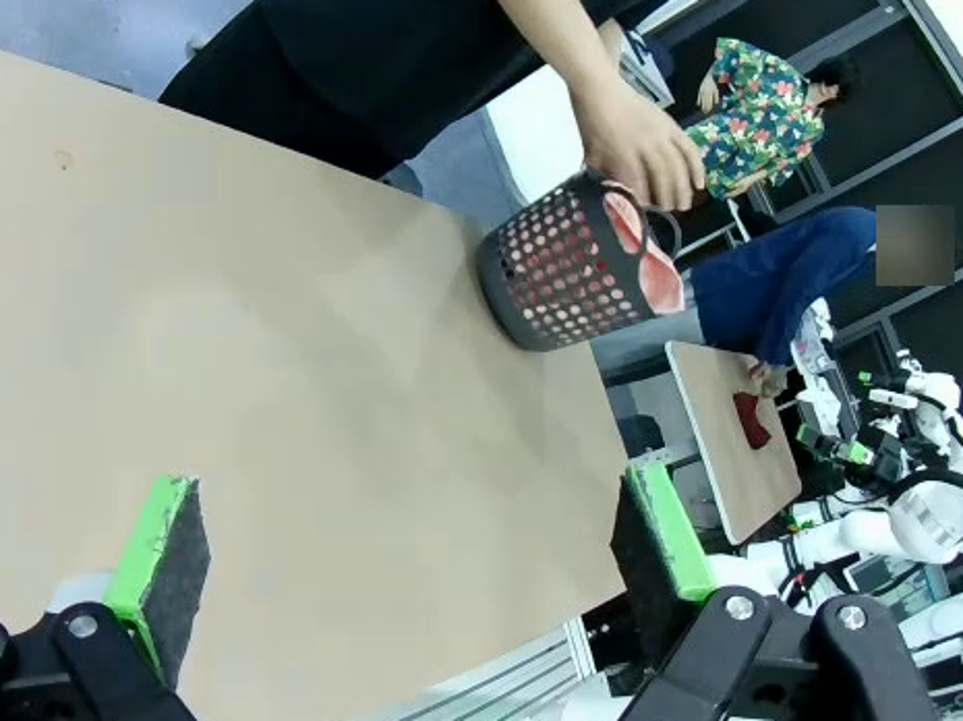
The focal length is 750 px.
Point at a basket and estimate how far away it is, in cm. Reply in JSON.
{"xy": [562, 284], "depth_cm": 96.4}
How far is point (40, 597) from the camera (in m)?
0.416
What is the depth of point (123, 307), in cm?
57.8
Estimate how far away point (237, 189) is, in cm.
75.1
